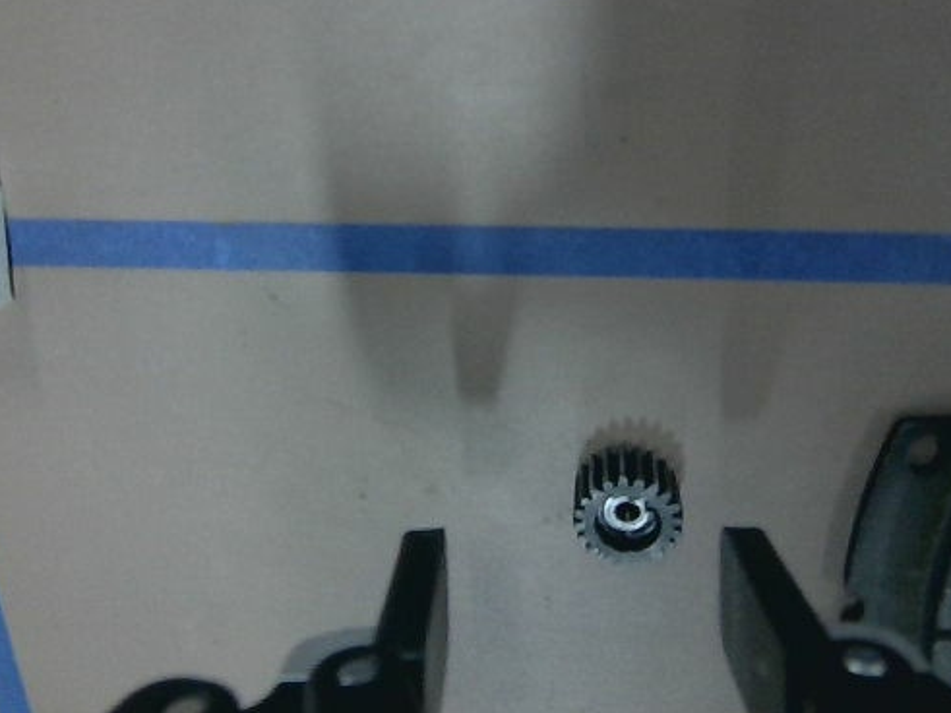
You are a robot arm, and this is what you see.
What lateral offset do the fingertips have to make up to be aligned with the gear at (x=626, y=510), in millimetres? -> Estimate: 11mm to the right.
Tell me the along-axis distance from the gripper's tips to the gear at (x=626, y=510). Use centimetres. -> Approx. 2.3cm.
